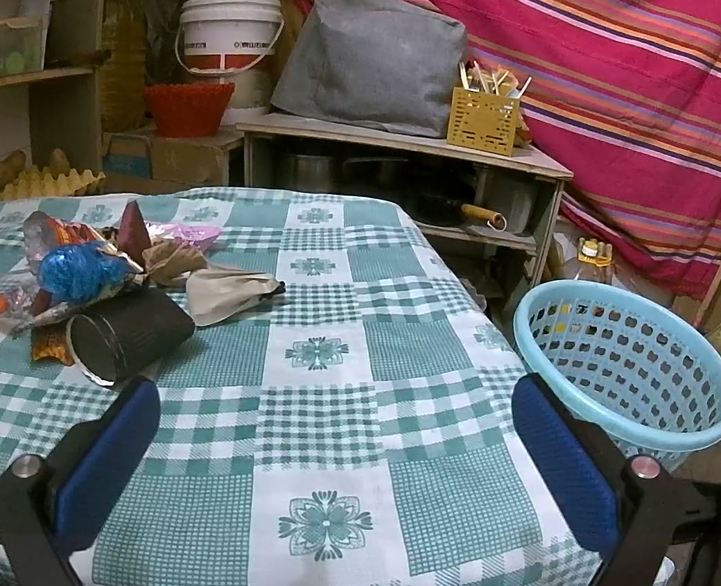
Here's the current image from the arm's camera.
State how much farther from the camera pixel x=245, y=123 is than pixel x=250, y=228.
35.4 centimeters
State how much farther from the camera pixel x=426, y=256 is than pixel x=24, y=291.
18.3 centimeters
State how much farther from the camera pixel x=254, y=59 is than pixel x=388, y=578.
82.3 centimeters
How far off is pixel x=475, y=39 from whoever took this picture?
102.7 centimeters
